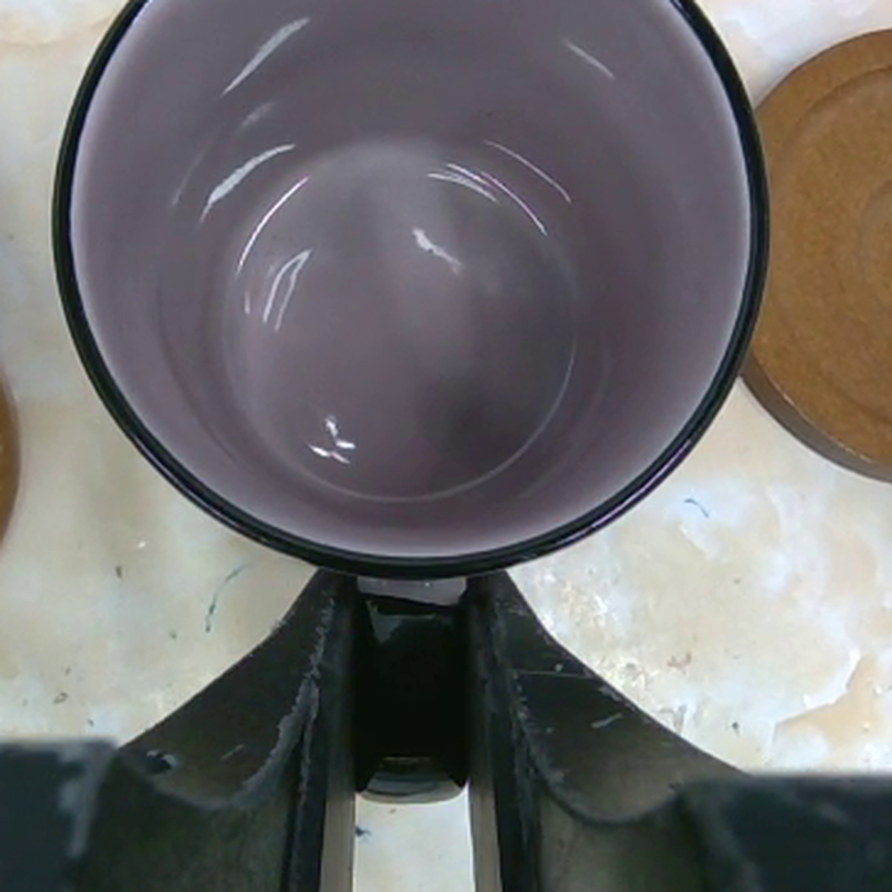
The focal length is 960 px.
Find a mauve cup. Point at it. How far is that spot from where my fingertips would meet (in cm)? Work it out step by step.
Where the fingertips would meet: pixel (418, 583), depth: about 14.9 cm
Mauve cup: pixel (412, 207), depth: about 16.5 cm
Ahead = object depth - fingertip depth = 16.5 - 14.9 = 1.6 cm
Right of the fingertips: about -0.1 cm
Down from the fingertips: about -6.3 cm
Distance = sqrt(ahead^2 + right^2 + down^2) = sqrt(1.6^2 + (-0.1)^2 + (-6.3)^2) = 6.5 cm
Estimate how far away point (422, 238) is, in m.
0.17
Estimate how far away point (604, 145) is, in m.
0.14
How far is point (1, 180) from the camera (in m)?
0.21
